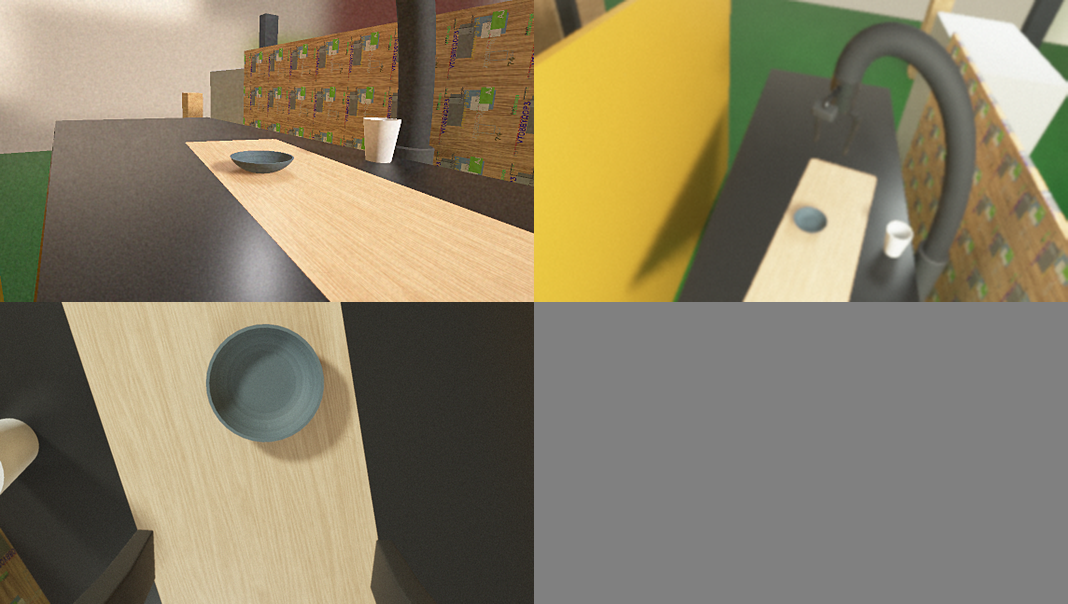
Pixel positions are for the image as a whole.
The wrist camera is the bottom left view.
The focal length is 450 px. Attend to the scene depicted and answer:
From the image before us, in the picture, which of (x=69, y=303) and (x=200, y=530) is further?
(x=200, y=530)

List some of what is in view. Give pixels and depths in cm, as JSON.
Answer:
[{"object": "bowl", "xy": [265, 383], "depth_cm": 41.8}]

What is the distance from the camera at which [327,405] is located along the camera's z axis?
429 mm

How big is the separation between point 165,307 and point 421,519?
32.7 cm

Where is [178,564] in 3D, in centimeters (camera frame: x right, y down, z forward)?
(-9.3, 11.8, 47.7)

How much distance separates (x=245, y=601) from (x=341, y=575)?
10.8cm

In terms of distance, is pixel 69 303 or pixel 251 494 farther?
pixel 251 494

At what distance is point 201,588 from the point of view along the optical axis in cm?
48.6

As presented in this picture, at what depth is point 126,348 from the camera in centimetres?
41.1

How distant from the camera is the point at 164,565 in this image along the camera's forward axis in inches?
18.79

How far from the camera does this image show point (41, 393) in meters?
0.42

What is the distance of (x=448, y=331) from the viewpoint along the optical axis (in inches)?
16.15

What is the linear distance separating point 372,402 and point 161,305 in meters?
0.21

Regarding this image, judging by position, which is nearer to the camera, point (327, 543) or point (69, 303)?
point (69, 303)

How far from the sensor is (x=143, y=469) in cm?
44.5

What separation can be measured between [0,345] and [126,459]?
15.1 cm

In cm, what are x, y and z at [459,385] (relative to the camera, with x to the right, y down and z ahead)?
(18.2, -6.4, 42.5)

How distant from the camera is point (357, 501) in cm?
45.8
